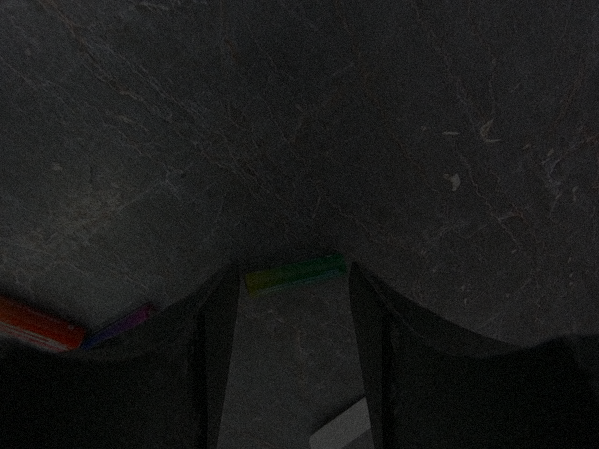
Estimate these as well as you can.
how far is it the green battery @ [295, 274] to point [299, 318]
29 mm
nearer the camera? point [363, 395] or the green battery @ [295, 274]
the green battery @ [295, 274]
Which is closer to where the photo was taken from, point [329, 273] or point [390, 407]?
point [390, 407]
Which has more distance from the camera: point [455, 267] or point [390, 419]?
point [455, 267]
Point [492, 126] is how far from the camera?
156 mm
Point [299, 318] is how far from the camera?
173 mm
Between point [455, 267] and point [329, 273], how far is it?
72 mm
